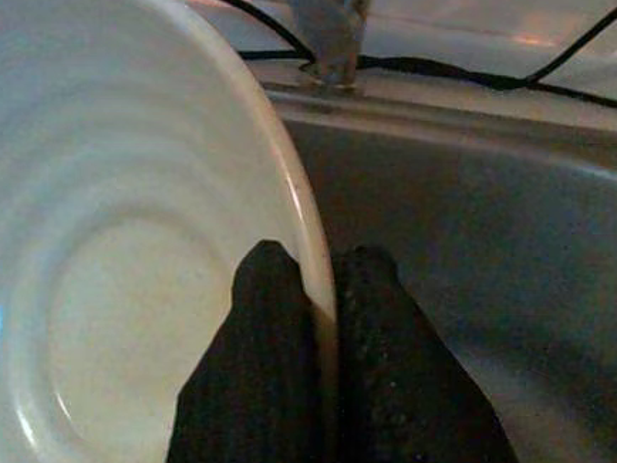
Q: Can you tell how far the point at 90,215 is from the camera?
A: approximately 0.146 m
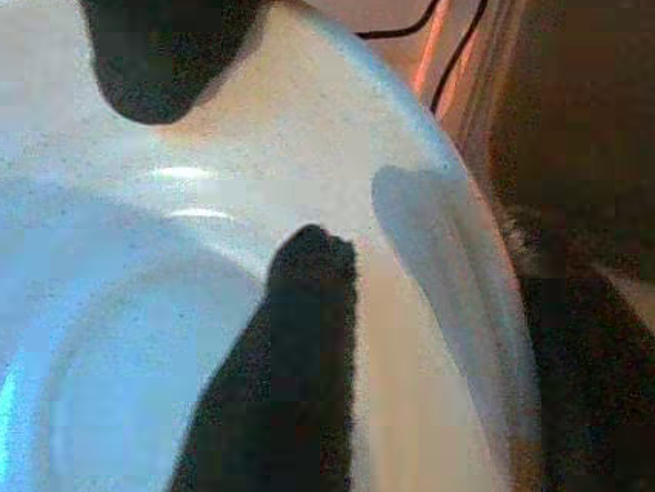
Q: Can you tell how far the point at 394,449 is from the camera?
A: approximately 0.118 m
